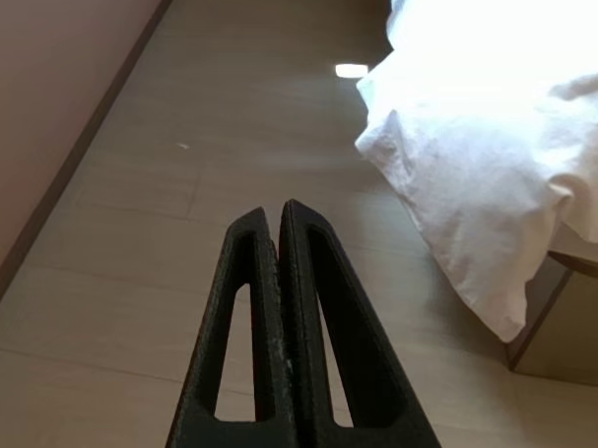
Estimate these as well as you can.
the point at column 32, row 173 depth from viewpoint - 1.132 meters.
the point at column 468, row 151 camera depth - 0.794 meters.
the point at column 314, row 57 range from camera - 1.960 meters.
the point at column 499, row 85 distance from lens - 0.782 meters.
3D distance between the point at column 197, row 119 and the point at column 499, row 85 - 0.941 meters.
